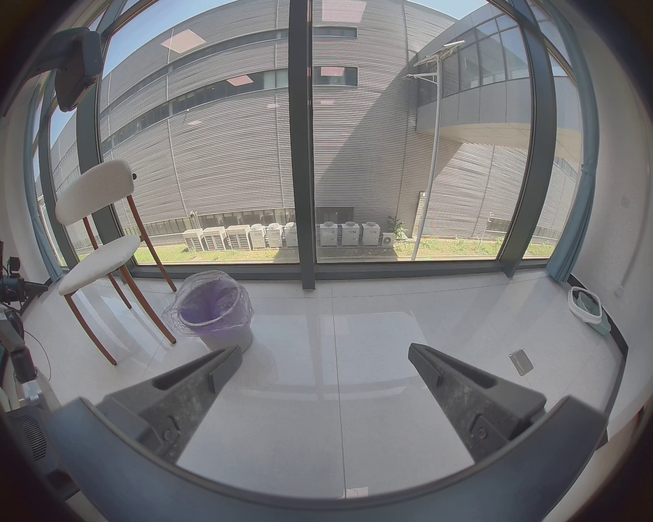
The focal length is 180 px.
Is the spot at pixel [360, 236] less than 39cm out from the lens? no
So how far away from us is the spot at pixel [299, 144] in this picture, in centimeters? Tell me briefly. Its depth is about 51.8cm.
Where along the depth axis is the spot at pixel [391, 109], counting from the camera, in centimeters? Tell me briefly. 55.6cm or so.
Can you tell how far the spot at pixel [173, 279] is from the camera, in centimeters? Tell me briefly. 87.9cm from the camera.
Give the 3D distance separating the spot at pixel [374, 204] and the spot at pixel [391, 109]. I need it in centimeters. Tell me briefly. ~42.8cm
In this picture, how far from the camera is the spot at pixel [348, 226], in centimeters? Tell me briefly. Estimated at 85.7cm.
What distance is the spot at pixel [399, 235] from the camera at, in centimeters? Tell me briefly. The depth is 88.3cm.
